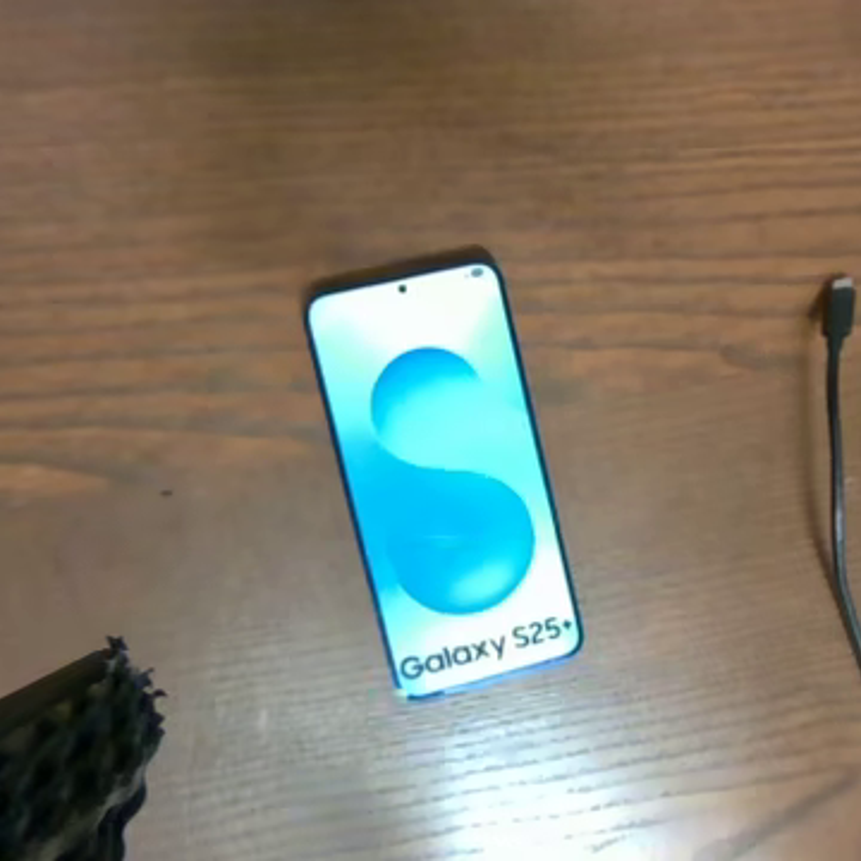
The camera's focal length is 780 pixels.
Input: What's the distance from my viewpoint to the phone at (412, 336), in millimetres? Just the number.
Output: 290
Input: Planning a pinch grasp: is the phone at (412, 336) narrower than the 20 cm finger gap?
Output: yes
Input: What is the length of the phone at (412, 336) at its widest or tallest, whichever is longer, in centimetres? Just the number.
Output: 16.3
